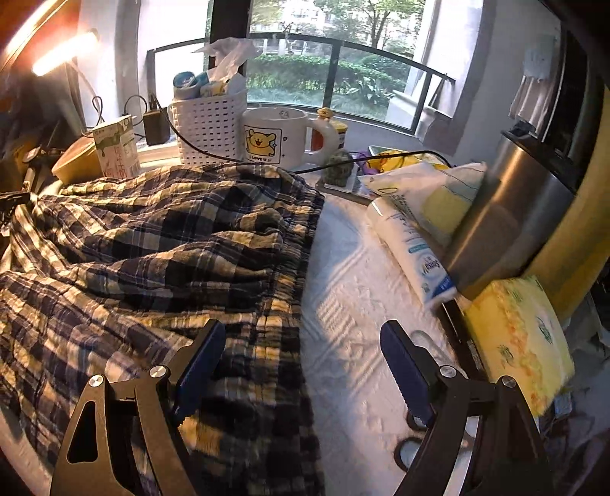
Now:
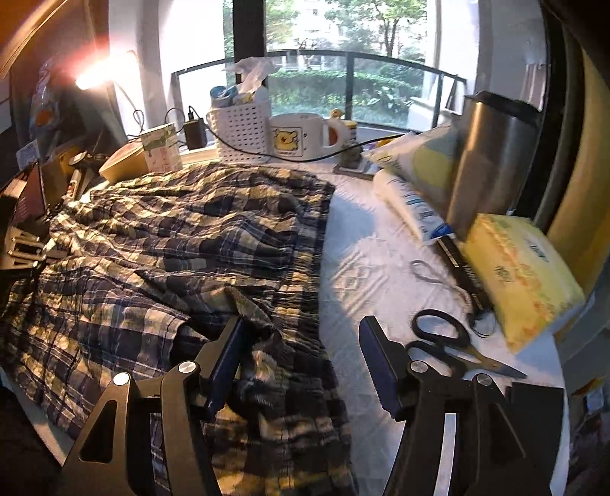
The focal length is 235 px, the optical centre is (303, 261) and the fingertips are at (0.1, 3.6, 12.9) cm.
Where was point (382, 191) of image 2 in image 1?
[377, 226]
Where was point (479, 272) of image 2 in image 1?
[481, 349]
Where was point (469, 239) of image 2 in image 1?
[475, 304]
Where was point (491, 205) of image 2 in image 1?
[504, 265]
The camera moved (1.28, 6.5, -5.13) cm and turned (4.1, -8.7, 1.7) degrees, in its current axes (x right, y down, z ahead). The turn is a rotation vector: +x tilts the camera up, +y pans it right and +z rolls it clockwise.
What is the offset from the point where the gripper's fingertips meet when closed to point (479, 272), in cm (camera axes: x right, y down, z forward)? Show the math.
In image 1: (481, 349)
Lens distortion: too large to triangulate
Estimated depth ≈ 17.1 cm
Right of the camera ≈ 16.1 cm
Down from the camera ≈ 1.1 cm
From the fingertips = (right, down, depth) − fingertips = (16.1, 1.1, 17.1) − (0.1, 3.6, 12.9) = (16.0, -2.5, 4.2) cm
Would the fingertips close on that exact spot? no
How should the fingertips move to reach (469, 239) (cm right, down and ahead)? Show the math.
In image 1: (475, 304)
Lens distortion: too large to triangulate
Estimated depth ≈ 18.7 cm
Right of the camera ≈ 16.3 cm
Down from the camera ≈ -2.2 cm
From the fingertips = (right, down, depth) − fingertips = (16.3, -2.2, 18.7) − (0.1, 3.6, 12.9) = (16.2, -5.8, 5.8) cm
Would the fingertips close on that exact spot? no
